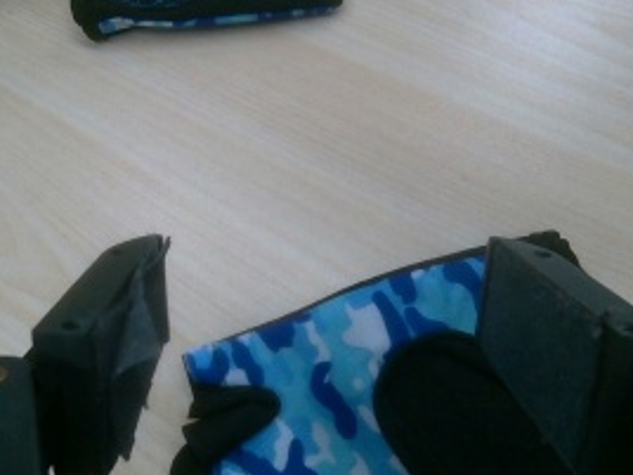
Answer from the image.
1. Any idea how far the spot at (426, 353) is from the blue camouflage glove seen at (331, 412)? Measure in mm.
~27 millimetres
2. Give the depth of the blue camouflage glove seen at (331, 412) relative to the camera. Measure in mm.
~120 millimetres
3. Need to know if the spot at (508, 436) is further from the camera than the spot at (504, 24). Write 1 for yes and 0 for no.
0
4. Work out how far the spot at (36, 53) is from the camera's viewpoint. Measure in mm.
~199 millimetres
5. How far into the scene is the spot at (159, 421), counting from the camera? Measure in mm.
~128 millimetres
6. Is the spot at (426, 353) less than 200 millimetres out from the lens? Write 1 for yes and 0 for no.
1
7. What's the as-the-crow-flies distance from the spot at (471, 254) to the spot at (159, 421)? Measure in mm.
~92 millimetres
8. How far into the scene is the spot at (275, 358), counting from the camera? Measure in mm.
~123 millimetres
